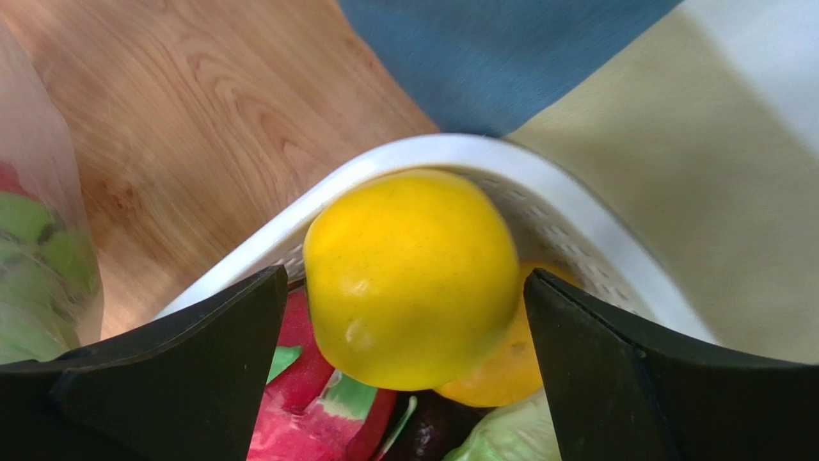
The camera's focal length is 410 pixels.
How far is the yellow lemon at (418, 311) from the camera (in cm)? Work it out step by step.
Real span ≈ 6.6 cm
Edge pixels: (392, 176), (434, 388)
Span in the image = sqrt((434 - 392)^2 + (388 - 176)^2) = 216 px
Distance from the camera = focal length * real span / span in the image = 410 * 6.6 / 216 = 12.5 cm
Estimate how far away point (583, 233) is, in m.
0.144
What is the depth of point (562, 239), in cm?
17.3
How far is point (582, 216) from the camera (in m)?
0.142
